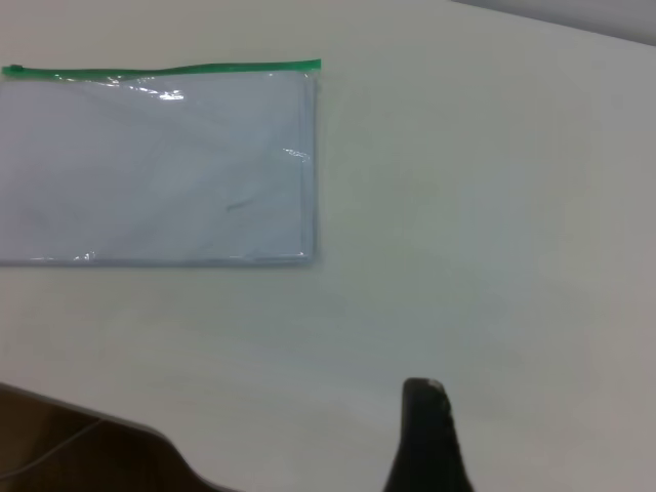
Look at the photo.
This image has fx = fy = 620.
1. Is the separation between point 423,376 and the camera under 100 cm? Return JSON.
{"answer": true}
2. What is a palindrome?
A palindrome is a word or phrase that reads the same forwards and backwards.
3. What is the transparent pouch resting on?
a pale tabletop
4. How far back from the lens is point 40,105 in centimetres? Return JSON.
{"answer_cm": 61.8}
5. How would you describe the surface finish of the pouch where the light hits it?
smooth and shiny
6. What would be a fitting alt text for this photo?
A clear zip pouch with a green closure lies on a pale tabletop.
